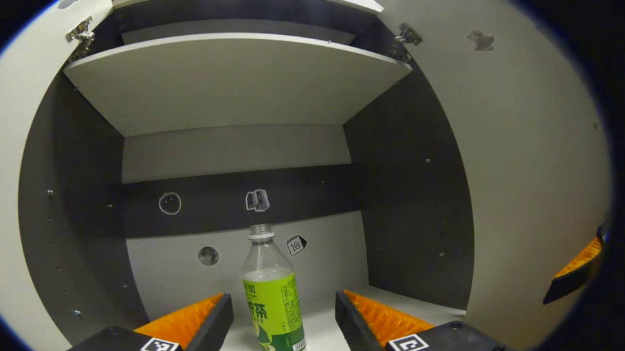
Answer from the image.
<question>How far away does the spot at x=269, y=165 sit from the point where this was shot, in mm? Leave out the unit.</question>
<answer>436</answer>
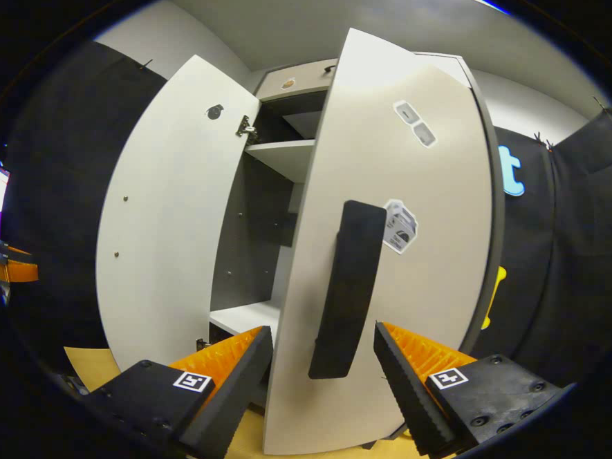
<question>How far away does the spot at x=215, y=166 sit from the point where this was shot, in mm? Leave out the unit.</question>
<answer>410</answer>
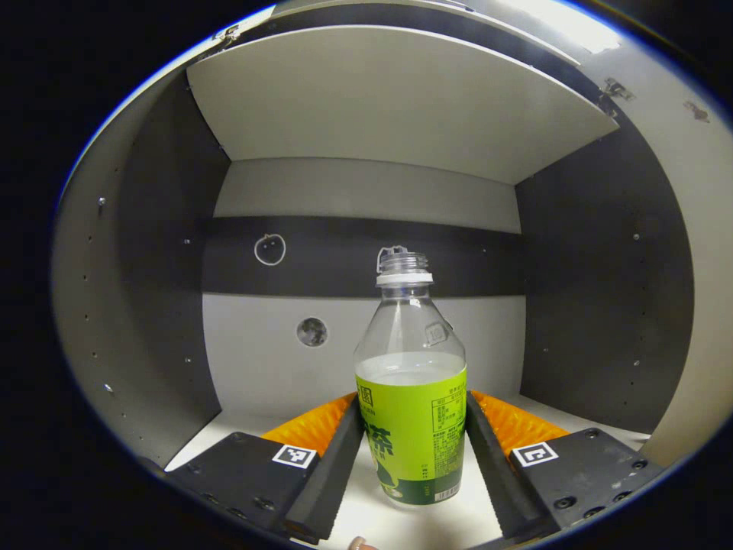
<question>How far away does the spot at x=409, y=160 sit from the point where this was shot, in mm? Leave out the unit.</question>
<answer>342</answer>
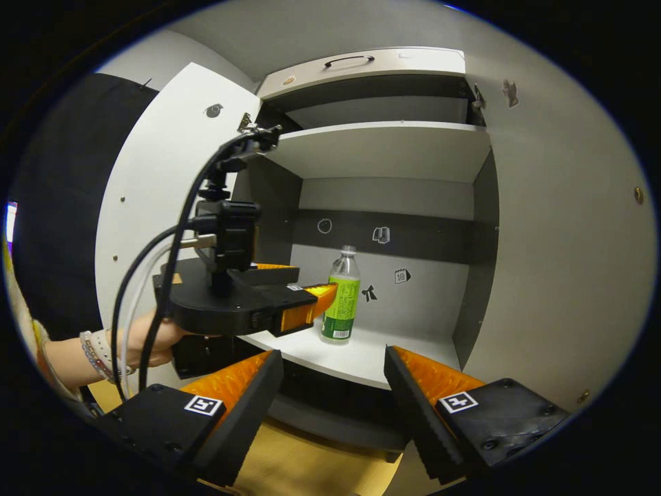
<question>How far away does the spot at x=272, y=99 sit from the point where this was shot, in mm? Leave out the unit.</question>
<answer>423</answer>
